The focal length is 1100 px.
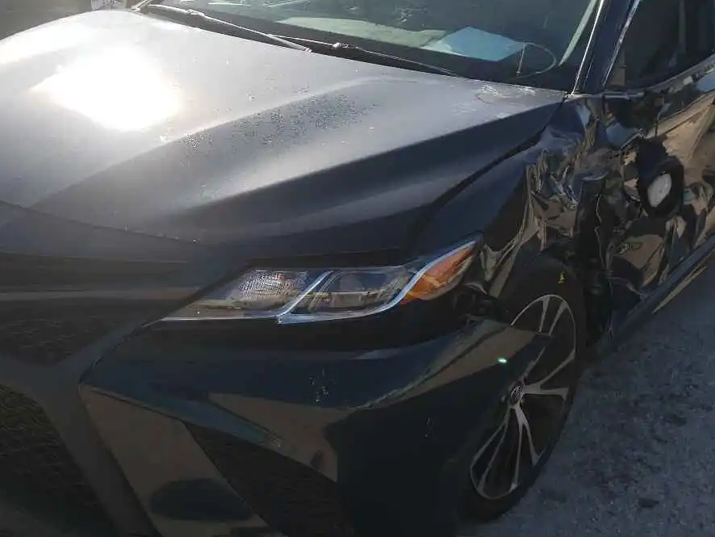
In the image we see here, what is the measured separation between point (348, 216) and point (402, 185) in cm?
19

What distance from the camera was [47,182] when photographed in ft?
7.88

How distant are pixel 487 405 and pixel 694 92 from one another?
177 centimetres

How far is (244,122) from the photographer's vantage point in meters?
2.70

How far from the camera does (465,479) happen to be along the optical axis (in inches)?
99.2

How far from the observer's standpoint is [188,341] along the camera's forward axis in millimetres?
2200

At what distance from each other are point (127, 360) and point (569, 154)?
1.35 m

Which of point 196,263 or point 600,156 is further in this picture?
point 600,156

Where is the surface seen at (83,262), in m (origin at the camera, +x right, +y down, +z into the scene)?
(-0.57, -0.01, 2.24)

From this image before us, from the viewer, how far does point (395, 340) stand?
2295 millimetres

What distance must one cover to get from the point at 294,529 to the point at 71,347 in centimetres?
59

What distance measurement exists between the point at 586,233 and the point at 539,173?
14.4 inches

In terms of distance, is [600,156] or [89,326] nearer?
[89,326]

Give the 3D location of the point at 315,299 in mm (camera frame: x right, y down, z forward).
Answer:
(-87, 64, 2254)

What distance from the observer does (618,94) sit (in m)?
3.23

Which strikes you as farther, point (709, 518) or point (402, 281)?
point (709, 518)

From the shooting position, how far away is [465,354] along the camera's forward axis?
2.42m

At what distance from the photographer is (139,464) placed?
2.22 m

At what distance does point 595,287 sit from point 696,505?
2.44 feet

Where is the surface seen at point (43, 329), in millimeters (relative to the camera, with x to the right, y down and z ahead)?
(-647, 125, 2239)

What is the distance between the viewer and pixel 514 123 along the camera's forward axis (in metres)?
2.84
